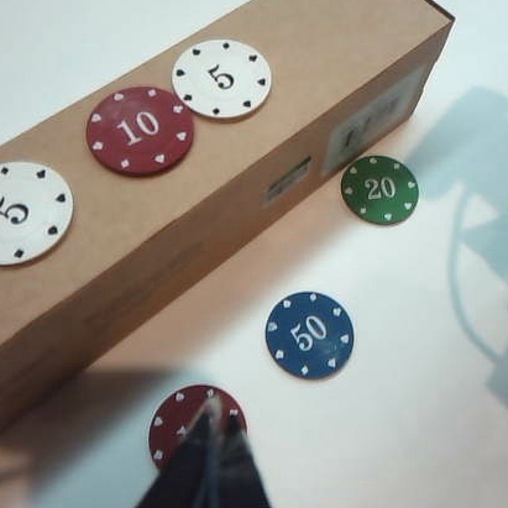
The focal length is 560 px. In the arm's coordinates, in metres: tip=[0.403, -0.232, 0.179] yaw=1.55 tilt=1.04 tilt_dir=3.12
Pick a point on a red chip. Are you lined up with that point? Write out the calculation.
Red chip: pixel (184, 410)
Where the gripper would land, going straight down: (240, 497)
Gap right in the picture ≈ -0.024 m
Gap up in the picture ≈ 0.030 m
Picture right, in the arm's axes = (cos(yaw), sin(yaw)) = (cos(1.55), sin(1.55)) = (0.021, 1.000)
Picture up, in the arm's axes = (-sin(yaw), cos(yaw)) = (-1.000, 0.021)
Move = gap right * picture right + gap up * picture up = -0.024 * (0.021, 1.000) + 0.030 * (-1.000, 0.021) = (-0.031, -0.023) m
New position = tip + move = (0.403, -0.232) + (-0.031, -0.023) = (0.372, -0.255) m
Distance to move = sqrt((-0.031)^2 + (-0.023)^2) = 0.039 m
Lined up (within 0.02 m)? 0.039 >= 0.02, so no
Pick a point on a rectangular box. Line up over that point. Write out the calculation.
Rectangular box: pixel (321, 51)
Where the gripper would land, going straight down: (240, 497)
Gap right in the picture ≈ 0.028 m
Gap up in the picture ≈ 0.159 m
Picture right, in the arm's axes = (cos(yaw), sin(yaw)) = (cos(1.55), sin(1.55)) = (0.021, 1.000)
Picture up, in the arm's axes = (-sin(yaw), cos(yaw)) = (-1.000, 0.021)
Move = gap right * picture right + gap up * picture up = 0.028 * (0.021, 1.000) + 0.159 * (-1.000, 0.021) = (-0.158, 0.031) m
New position = tip + move = (0.403, -0.232) + (-0.158, 0.031) = (0.245, -0.201) m
Distance to move = sqrt((-0.158)^2 + 0.031^2) = 0.161 m
Lined up before moving (within 0.02 m)? 0.161 >= 0.02, so no
